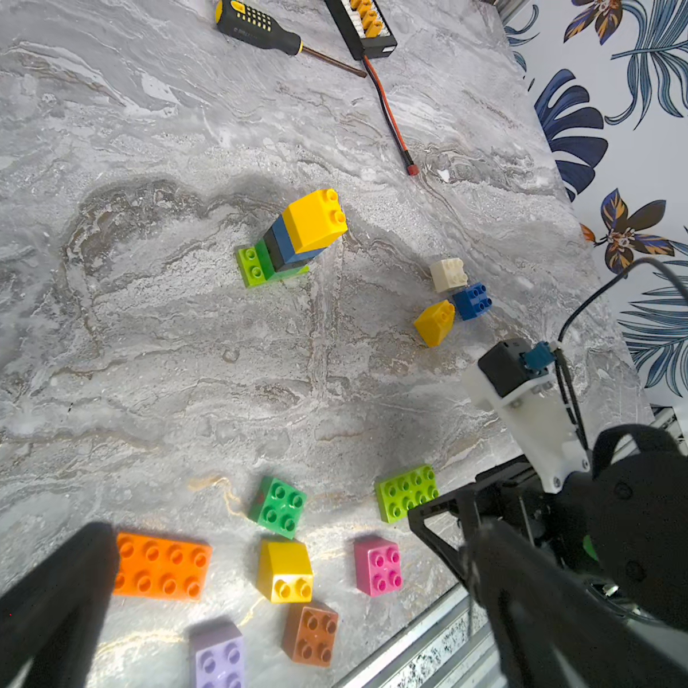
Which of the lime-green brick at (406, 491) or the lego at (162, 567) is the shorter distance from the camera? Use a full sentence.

Comparing the lime-green brick at (406, 491) with the lego at (162, 567), the nearer to the camera is the lego.

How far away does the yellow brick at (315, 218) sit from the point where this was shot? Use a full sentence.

From where the picture was taken, the yellow brick at (315, 218) is about 10.9in away.

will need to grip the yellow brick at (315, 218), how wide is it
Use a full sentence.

The physical width of the yellow brick at (315, 218) comes out to 1.6in.

